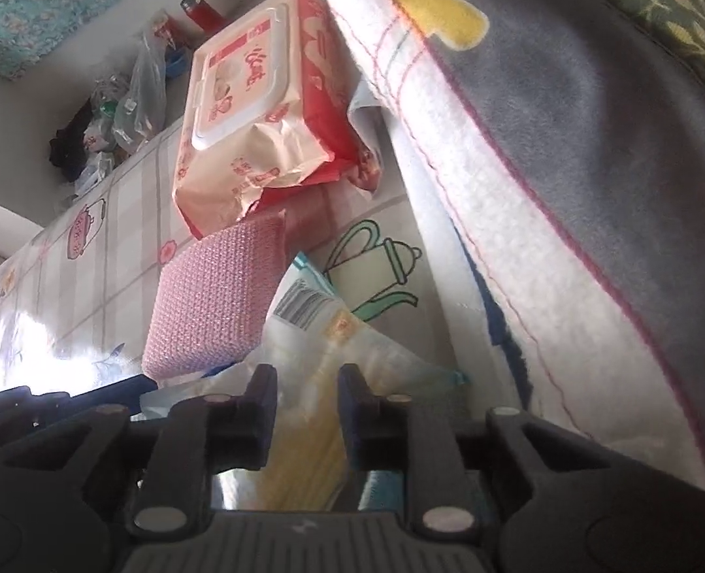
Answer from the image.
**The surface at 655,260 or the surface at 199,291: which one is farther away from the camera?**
the surface at 199,291

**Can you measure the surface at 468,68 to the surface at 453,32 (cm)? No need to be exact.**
2 cm

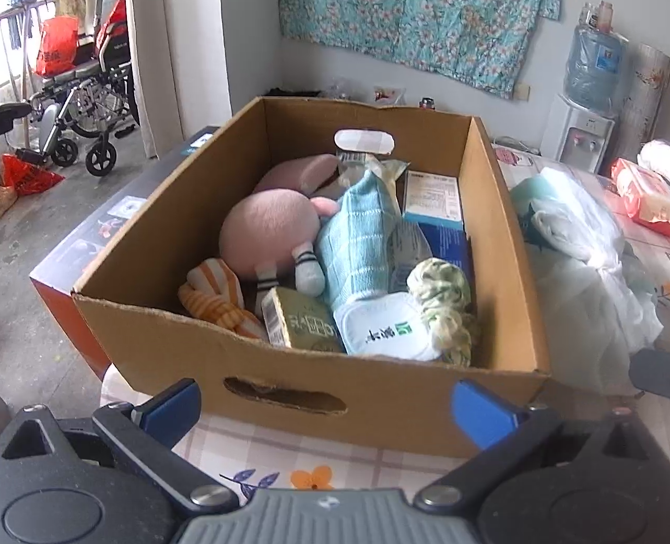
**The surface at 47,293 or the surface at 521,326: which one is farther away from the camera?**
the surface at 47,293

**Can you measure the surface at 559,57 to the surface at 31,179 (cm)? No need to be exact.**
270 cm

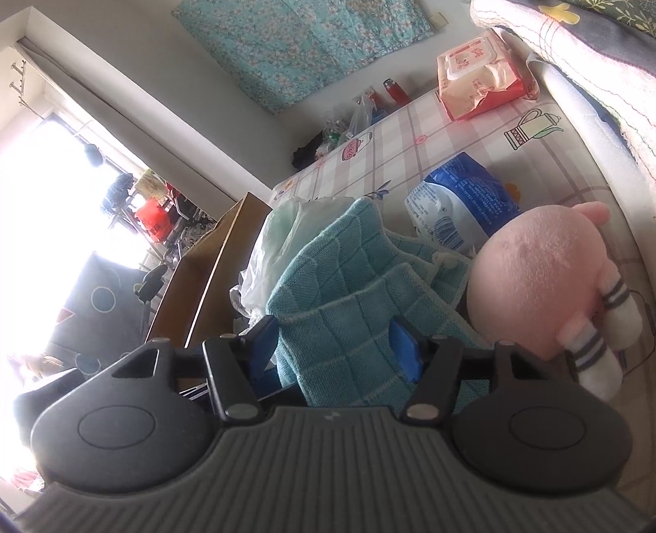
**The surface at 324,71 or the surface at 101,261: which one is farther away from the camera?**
the surface at 101,261

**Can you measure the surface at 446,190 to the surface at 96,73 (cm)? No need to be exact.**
201 cm

